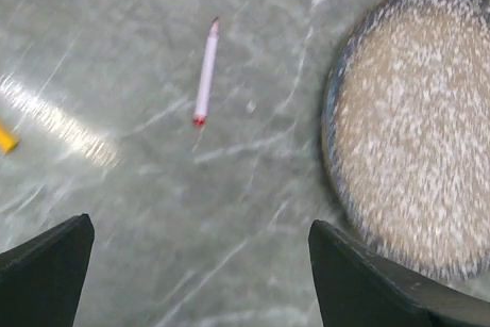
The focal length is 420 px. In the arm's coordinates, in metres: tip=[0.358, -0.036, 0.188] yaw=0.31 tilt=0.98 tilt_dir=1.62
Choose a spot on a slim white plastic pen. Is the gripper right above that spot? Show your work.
Slim white plastic pen: pixel (212, 43)
Where the gripper would land: (126, 212)
Error right in the picture ≈ 0.063 m
Error up in the picture ≈ 0.135 m
Picture right, in the arm's axes = (cos(yaw), sin(yaw)) = (cos(0.31), sin(0.31)) = (0.952, 0.305)
Picture up, in the arm's axes = (-sin(yaw), cos(yaw)) = (-0.305, 0.952)
Move = error right * picture right + error up * picture up = 0.063 * (0.952, 0.305) + 0.135 * (-0.305, 0.952) = (0.019, 0.148) m
New position = tip + move = (0.358, -0.036) + (0.019, 0.148) = (0.377, 0.112) m
Length of the move = sqrt(0.019^2 + 0.148^2) = 0.149 m
Lined up (within 0.02 m)? 0.149 >= 0.02, so no
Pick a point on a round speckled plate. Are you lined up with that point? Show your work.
Round speckled plate: pixel (438, 117)
Where the gripper would land: (126, 212)
Error right in the picture ≈ 0.289 m
Error up in the picture ≈ 0.091 m
Picture right, in the arm's axes = (cos(yaw), sin(yaw)) = (cos(0.31), sin(0.31)) = (0.952, 0.305)
Picture up, in the arm's axes = (-sin(yaw), cos(yaw)) = (-0.305, 0.952)
Move = error right * picture right + error up * picture up = 0.289 * (0.952, 0.305) + 0.091 * (-0.305, 0.952) = (0.247, 0.175) m
New position = tip + move = (0.358, -0.036) + (0.247, 0.175) = (0.605, 0.139) m
Length of the move = sqrt(0.247^2 + 0.175^2) = 0.303 m
Lined up (within 0.02 m)? 0.303 >= 0.02, so no
